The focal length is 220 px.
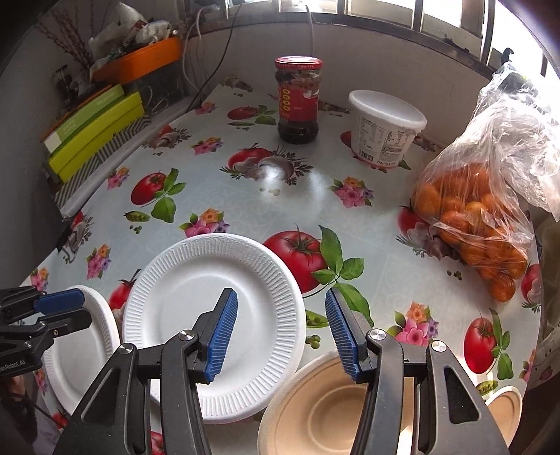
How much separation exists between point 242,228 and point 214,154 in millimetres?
159

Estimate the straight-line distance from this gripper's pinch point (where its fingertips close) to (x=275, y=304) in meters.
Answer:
0.045

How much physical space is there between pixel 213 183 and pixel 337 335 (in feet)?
0.809

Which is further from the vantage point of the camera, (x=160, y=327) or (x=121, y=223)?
(x=121, y=223)

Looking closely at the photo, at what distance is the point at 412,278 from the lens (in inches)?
7.51

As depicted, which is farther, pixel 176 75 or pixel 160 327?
pixel 176 75

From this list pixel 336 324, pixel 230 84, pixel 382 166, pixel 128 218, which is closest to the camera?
pixel 336 324

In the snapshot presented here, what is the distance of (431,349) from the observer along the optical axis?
0.062 m

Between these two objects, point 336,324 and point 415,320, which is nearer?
point 336,324

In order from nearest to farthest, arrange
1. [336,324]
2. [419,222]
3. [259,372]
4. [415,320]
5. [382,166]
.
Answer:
[336,324] < [259,372] < [415,320] < [419,222] < [382,166]

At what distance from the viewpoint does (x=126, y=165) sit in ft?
1.057

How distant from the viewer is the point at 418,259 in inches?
7.95

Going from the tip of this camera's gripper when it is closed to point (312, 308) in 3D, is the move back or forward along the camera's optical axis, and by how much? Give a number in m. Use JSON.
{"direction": "forward", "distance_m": 0.054}

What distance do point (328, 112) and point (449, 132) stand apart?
0.849 ft

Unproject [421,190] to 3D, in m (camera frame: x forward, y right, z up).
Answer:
(0.207, 0.164, 0.055)

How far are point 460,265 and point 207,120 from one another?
0.508 metres

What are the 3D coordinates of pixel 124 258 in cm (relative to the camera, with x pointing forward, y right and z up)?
(21.7, -19.3, -2.5)

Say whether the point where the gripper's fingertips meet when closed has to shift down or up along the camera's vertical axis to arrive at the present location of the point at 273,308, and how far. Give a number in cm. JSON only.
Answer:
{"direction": "down", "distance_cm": 2.2}

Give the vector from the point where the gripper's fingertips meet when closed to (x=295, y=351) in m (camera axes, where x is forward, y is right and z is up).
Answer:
(0.012, 0.010, -0.046)

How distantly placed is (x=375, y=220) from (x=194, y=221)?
8.31 inches

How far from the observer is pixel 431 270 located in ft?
0.635

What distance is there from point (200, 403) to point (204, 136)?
1.304 ft

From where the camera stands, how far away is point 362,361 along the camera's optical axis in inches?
2.64

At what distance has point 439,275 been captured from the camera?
18.9 centimetres

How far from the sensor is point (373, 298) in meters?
0.184

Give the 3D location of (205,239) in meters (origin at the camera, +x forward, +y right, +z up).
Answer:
(0.209, -0.075, -0.001)

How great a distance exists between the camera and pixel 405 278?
0.192 metres
